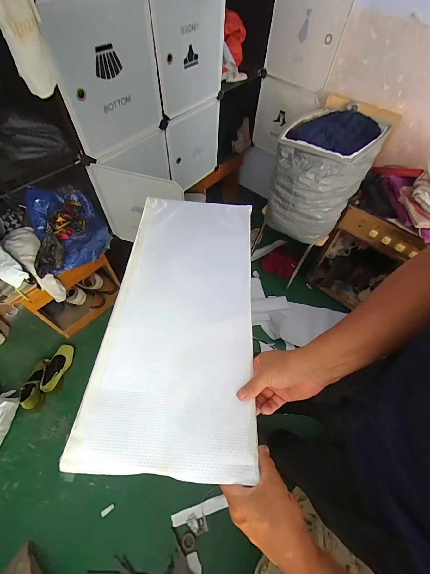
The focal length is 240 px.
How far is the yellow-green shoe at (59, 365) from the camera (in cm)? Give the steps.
Edge pixels: (72, 345), (41, 390)
Physical size parallel to the image plane ≈ 28.2 cm
Apparent size = √((72 − 41)² + (390 − 345)²) = 55 px
Depth = focal length × physical size ÷ apparent size = 240 × 28.2 ÷ 55 = 123.1 cm
